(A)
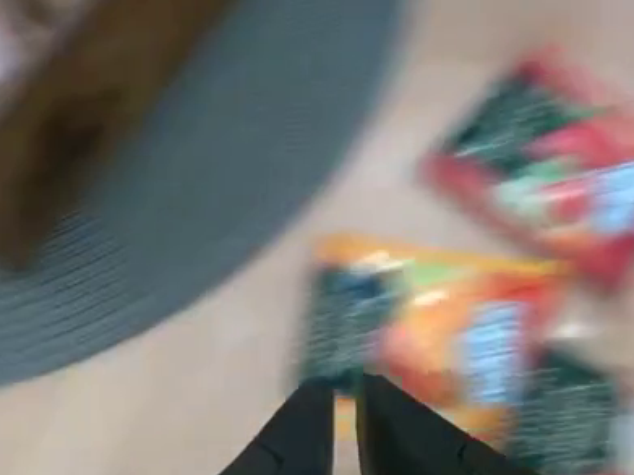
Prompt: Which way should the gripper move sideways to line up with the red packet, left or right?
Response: Right.

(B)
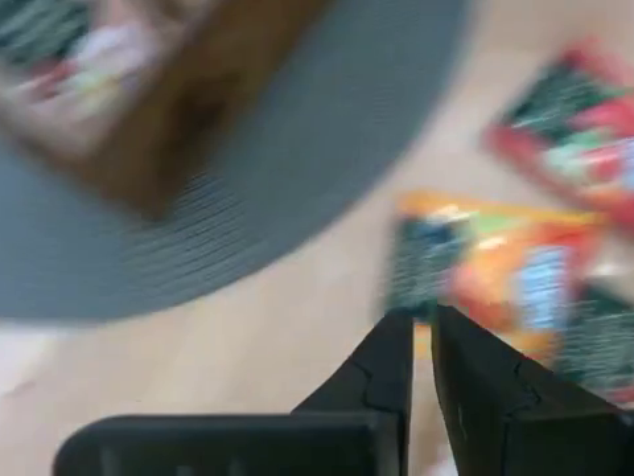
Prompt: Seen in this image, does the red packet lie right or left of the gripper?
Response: Right.

